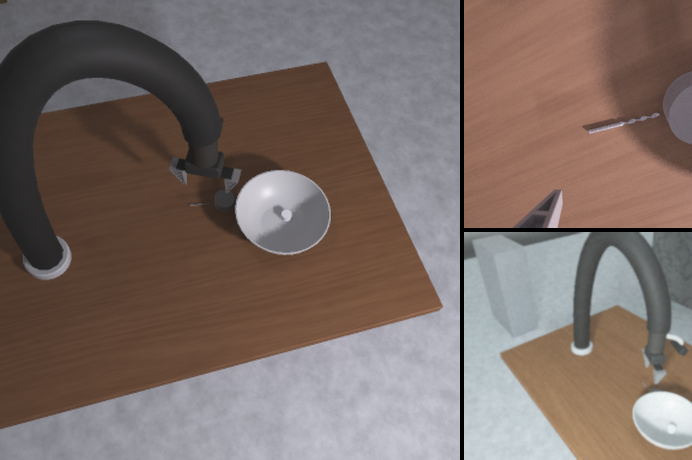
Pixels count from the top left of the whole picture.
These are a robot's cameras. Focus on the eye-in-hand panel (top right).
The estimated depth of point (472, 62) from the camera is 0.16 m.
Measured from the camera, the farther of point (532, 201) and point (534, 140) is point (532, 201).
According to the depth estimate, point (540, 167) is 0.19 m from the camera.
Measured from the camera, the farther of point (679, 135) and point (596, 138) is point (596, 138).
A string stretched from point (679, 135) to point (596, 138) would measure 0.06 m.
